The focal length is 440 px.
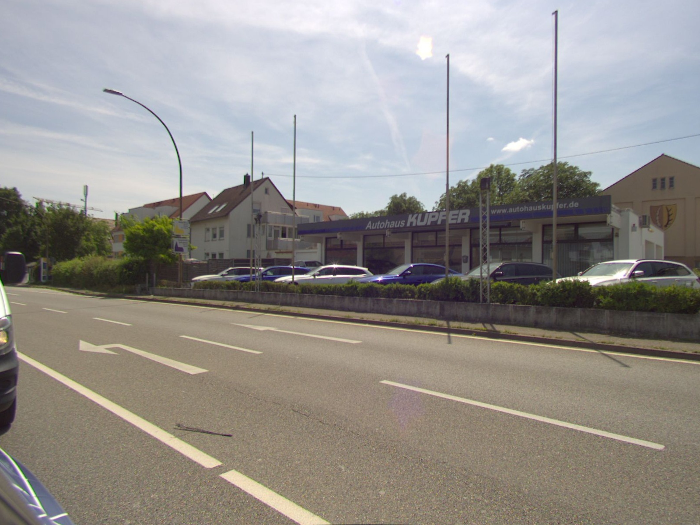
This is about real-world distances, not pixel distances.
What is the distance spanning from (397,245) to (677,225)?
3373cm

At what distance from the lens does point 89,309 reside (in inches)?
714

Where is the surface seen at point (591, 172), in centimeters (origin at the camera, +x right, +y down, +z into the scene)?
(2392, -864, 4218)

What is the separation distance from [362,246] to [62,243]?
4159 centimetres

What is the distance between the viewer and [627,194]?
154 feet

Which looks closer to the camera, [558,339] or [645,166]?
[558,339]

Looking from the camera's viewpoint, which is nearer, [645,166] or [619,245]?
[619,245]

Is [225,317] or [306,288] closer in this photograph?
[225,317]

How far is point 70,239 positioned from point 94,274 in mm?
24439

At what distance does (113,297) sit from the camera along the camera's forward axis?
79.6 ft

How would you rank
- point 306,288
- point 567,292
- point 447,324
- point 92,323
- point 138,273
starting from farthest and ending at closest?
point 138,273, point 306,288, point 92,323, point 447,324, point 567,292

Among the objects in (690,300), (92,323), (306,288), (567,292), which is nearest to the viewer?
(690,300)

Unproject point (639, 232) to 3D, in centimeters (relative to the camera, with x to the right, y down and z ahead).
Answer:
(1408, -140, 2060)

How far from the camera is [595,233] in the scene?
66.3 feet

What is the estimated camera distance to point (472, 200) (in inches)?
1881

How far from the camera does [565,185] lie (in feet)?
146

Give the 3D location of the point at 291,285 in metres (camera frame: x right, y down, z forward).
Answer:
(-2.18, 0.85, 16.47)

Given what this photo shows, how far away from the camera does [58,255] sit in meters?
53.2

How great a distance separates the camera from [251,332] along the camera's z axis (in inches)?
404

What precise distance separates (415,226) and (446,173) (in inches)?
463

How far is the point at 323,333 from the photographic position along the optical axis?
10.1m

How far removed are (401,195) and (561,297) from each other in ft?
162

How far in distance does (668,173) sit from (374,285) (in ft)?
152
